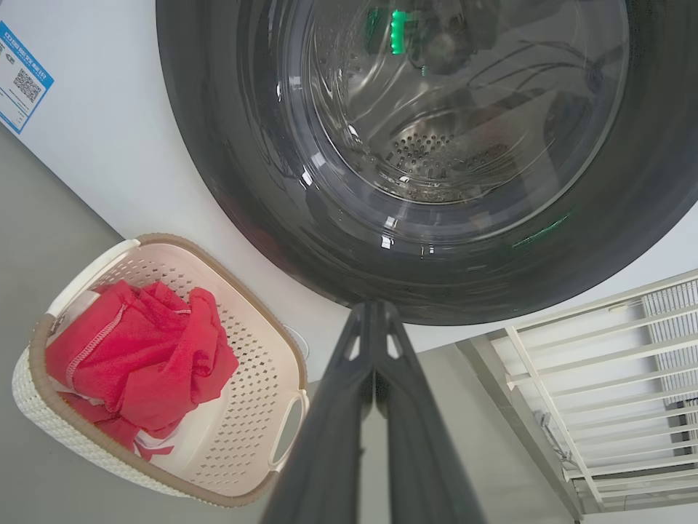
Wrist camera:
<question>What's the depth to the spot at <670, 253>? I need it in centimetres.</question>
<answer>That's 38.2 cm.</answer>
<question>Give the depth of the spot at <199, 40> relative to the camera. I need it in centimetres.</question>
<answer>It's roughly 31.8 cm from the lens.</answer>
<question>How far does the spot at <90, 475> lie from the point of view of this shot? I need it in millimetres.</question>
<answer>I'd say 402 mm.</answer>
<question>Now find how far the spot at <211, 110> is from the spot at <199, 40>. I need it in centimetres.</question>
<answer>approx 6.1 cm</answer>
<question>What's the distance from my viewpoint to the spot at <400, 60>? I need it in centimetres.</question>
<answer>I'd estimate 36.8 cm.</answer>
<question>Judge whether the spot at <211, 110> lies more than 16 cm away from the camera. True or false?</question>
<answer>true</answer>
